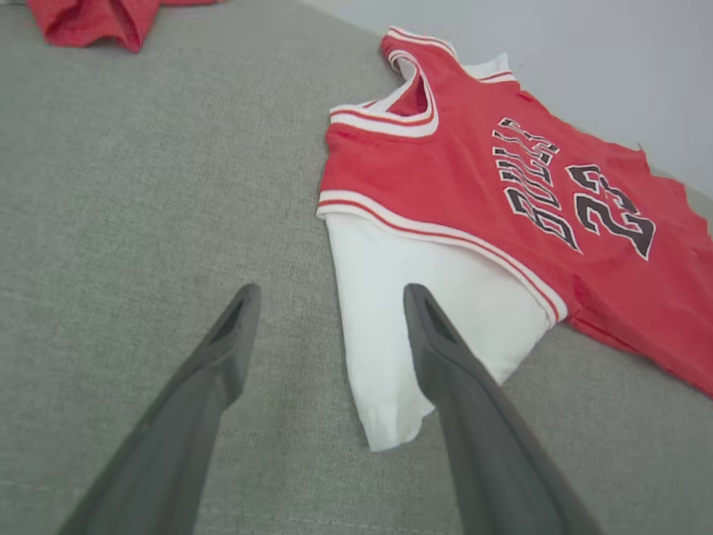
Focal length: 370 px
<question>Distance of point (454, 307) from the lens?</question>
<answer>18.8 centimetres</answer>
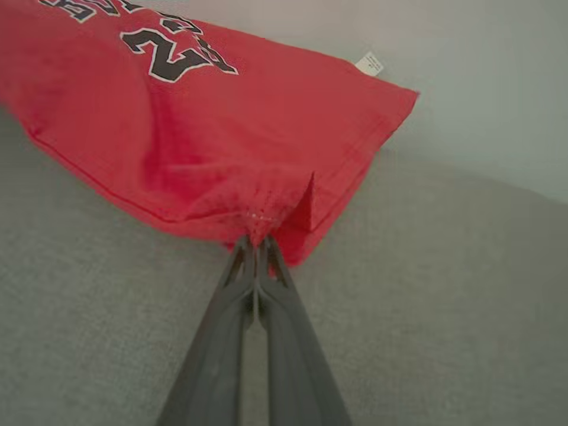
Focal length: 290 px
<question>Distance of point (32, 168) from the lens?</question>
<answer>17.7 centimetres</answer>
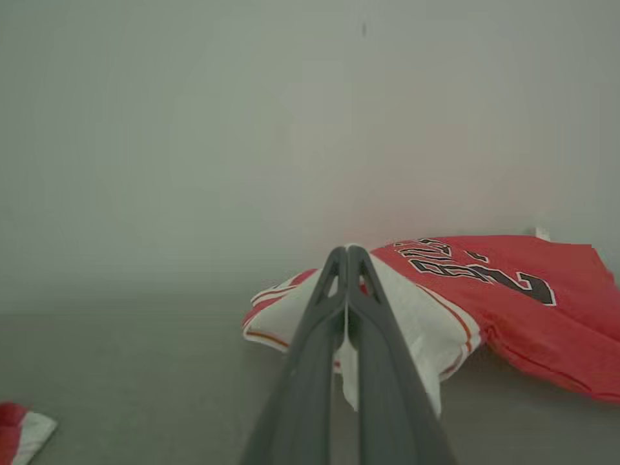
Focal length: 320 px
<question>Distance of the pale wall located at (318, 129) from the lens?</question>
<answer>33.6 centimetres</answer>
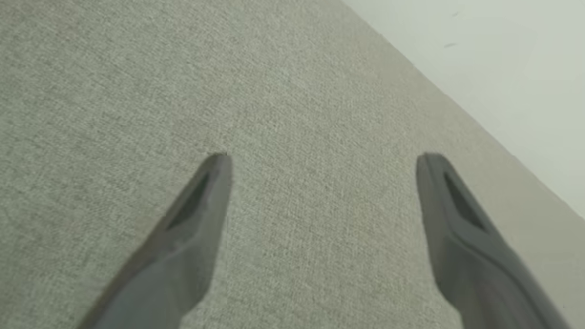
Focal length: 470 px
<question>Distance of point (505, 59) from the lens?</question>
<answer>61.9 centimetres</answer>
